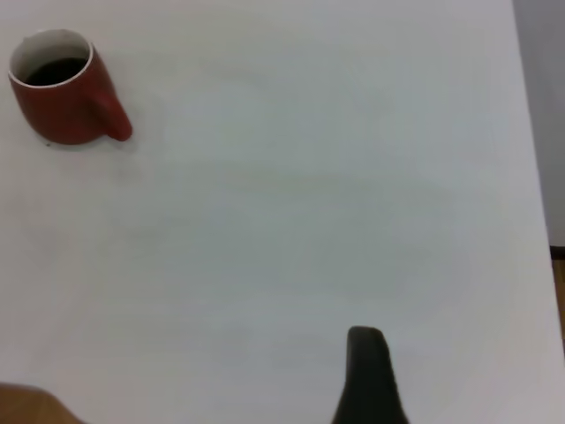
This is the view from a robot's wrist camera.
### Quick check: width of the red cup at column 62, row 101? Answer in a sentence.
A gripper closing on the red cup at column 62, row 101 needs an opening of about 3.7in.

